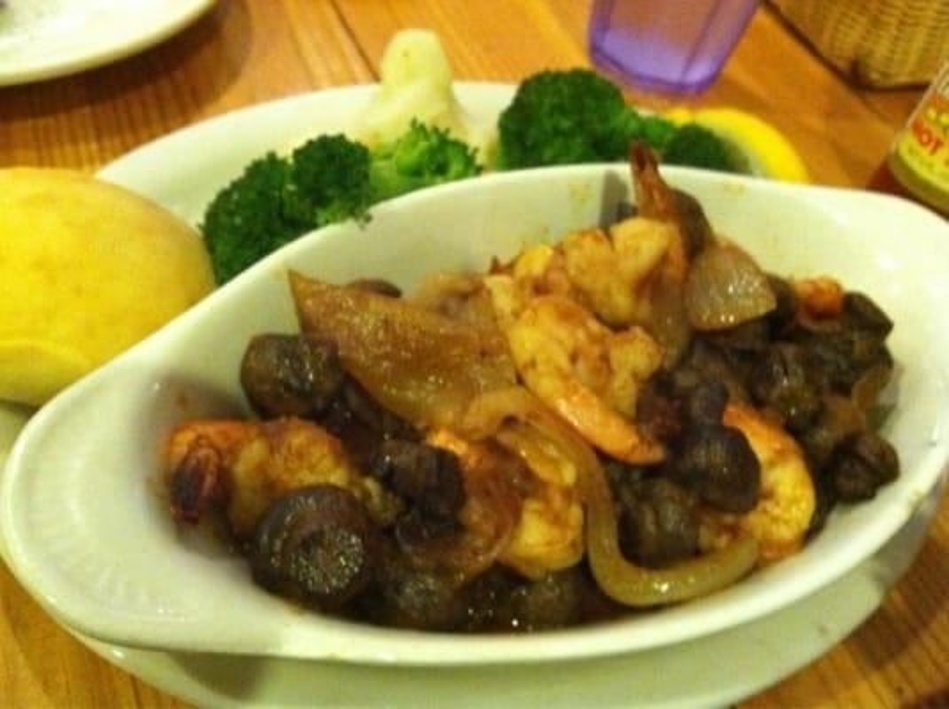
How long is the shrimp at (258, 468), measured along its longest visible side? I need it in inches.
Roughly 1.9 inches

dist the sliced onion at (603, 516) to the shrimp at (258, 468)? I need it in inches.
Roughly 2.9 inches

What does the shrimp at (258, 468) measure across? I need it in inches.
Roughly 1.0 inches

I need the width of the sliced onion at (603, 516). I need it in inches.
Roughly 0.5 inches

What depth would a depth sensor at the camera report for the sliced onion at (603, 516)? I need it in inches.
Roughly 13.4 inches

